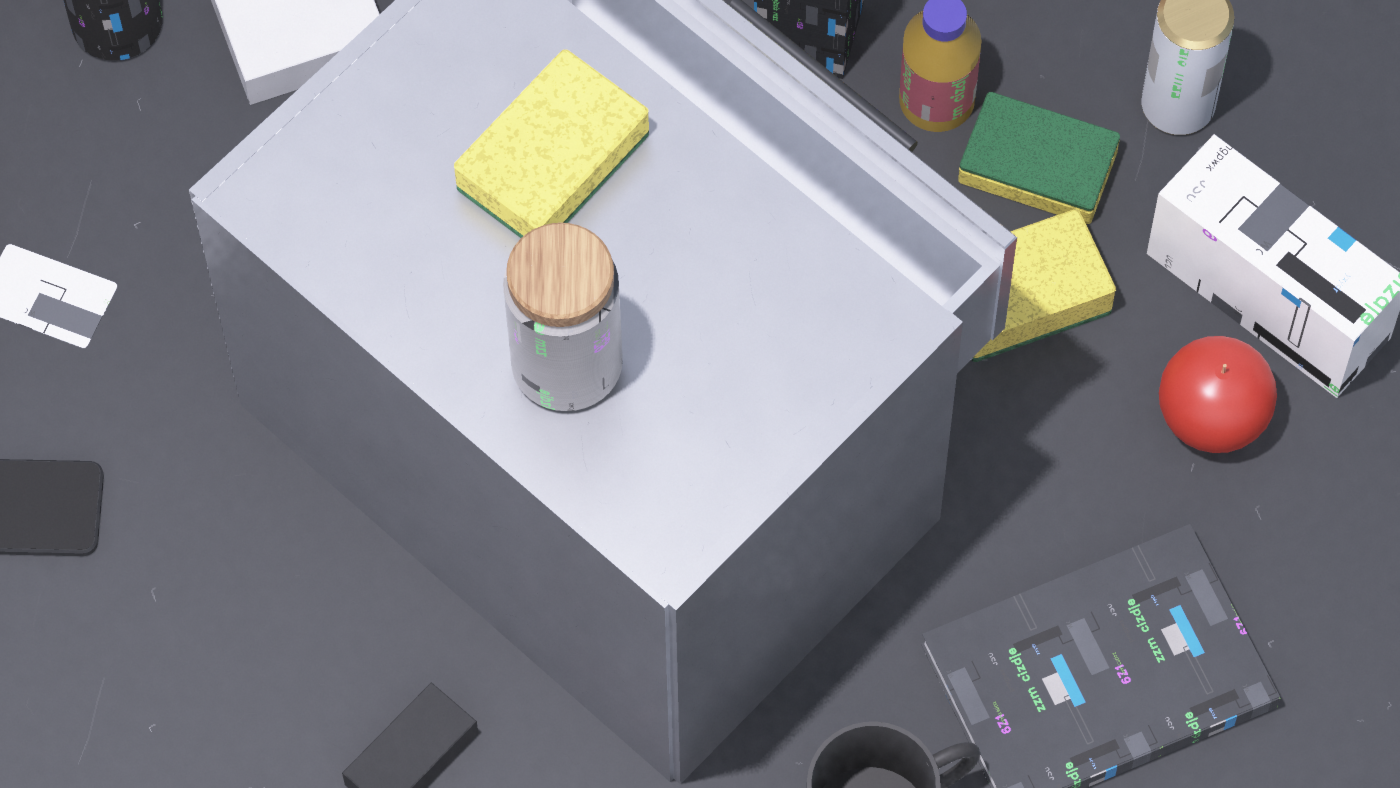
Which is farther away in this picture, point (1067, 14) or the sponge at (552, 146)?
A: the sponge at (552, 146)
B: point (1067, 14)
B
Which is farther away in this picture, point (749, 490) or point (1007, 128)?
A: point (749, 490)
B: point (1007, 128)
B
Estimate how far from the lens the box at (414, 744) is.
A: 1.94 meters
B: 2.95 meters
B
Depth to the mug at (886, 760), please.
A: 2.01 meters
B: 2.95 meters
B
